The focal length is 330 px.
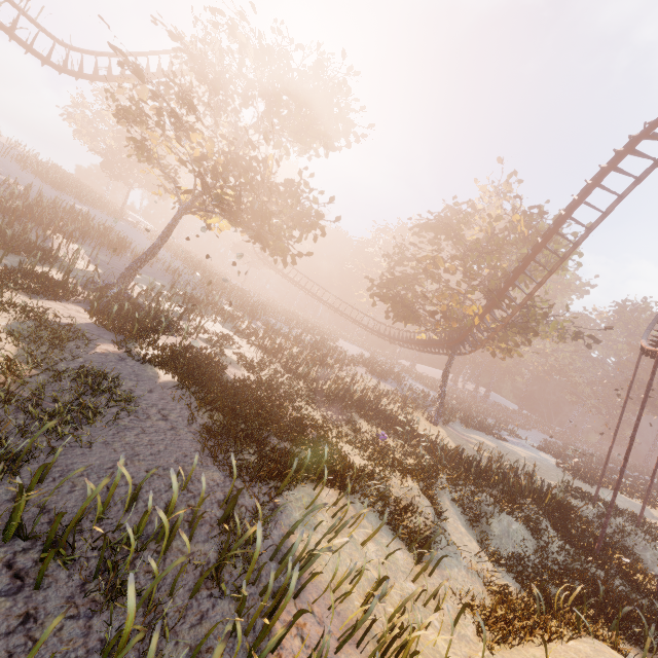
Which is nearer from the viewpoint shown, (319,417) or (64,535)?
(64,535)

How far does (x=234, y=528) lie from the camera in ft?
20.1

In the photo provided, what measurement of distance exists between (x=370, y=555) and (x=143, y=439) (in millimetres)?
6288

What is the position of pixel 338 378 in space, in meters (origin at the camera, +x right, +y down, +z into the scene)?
(0.69, 3.50, 23.11)

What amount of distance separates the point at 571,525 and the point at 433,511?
918 cm

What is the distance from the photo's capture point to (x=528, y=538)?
1341 cm

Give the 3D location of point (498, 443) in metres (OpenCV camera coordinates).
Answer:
(16.69, 11.31, 32.47)

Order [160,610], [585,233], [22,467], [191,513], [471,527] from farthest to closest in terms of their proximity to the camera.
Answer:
[585,233] → [471,527] → [191,513] → [22,467] → [160,610]

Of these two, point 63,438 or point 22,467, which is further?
point 63,438

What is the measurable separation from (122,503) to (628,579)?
63.3ft

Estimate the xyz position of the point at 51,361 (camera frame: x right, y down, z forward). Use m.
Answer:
(-6.93, 0.81, 8.23)

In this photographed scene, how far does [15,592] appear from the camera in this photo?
366 cm

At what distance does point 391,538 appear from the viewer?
31.8ft

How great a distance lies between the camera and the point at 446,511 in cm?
1275

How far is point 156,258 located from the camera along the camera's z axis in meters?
29.5

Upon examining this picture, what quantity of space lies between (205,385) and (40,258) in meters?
11.2

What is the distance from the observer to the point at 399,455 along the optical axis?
1636cm

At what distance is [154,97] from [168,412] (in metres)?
12.7

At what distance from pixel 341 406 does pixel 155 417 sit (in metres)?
12.3

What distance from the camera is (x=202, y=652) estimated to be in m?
3.95

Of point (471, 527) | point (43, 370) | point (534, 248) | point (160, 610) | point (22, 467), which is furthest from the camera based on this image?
point (534, 248)

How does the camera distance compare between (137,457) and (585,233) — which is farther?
(585,233)

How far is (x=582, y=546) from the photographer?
47.2 feet
